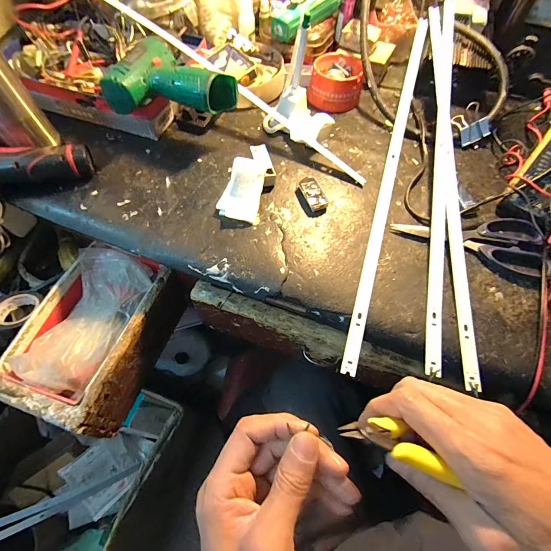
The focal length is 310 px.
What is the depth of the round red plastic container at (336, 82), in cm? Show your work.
Edges: (336, 50), (336, 113)
True span: about 10.1 cm
Apparent span = 113 - 50 = 63 px
Distance from the camera = focal length * true span / apparent span = 310 * 10.1 / 63 = 49.7 cm
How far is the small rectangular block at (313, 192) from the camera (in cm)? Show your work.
Edges: (303, 178), (322, 210)
True span: about 4.8 cm
Apparent span = sqrt((322 - 303)^2 + (210 - 178)^2) = 37 px
Distance from the camera = focal length * true span / apparent span = 310 * 4.8 / 37 = 40.2 cm
